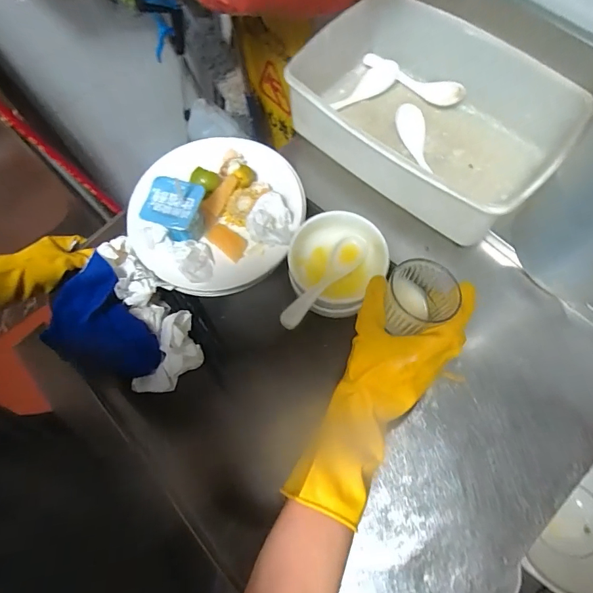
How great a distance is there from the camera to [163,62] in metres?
1.01

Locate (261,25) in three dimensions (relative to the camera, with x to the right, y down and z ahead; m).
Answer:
(-0.074, -0.572, 0.825)

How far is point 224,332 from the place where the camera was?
512 millimetres

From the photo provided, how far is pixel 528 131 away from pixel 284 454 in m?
0.54

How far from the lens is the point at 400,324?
382 millimetres

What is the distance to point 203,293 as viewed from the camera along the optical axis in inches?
19.91

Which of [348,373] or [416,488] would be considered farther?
[416,488]

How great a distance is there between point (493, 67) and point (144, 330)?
590 millimetres

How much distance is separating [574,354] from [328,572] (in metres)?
0.38

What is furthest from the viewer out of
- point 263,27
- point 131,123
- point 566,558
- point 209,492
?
point 131,123

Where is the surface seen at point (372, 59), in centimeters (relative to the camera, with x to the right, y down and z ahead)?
(11.8, -37.3, 61.7)

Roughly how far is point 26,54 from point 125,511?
105.5 cm

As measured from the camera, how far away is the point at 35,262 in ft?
1.60

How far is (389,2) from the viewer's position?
548 millimetres

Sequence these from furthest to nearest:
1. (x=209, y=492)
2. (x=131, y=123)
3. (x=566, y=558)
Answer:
(x=131, y=123)
(x=566, y=558)
(x=209, y=492)

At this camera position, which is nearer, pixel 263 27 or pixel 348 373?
pixel 348 373

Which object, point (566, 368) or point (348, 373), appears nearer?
point (348, 373)

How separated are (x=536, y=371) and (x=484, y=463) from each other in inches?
5.02

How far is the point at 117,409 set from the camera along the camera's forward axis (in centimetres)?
46.6

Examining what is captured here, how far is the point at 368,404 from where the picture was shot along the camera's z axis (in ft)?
1.24

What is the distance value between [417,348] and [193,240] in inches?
11.76

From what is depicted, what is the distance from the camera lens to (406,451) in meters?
0.46

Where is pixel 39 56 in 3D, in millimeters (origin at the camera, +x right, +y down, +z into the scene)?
(-621, -577, 942)
